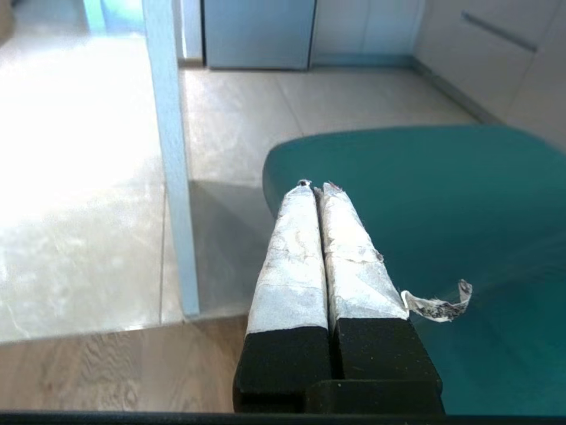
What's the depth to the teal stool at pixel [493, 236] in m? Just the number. 0.38
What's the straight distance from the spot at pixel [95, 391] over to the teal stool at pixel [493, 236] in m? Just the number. 0.84
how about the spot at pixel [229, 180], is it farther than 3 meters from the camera No.
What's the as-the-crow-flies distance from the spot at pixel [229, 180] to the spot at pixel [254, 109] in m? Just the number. 0.64
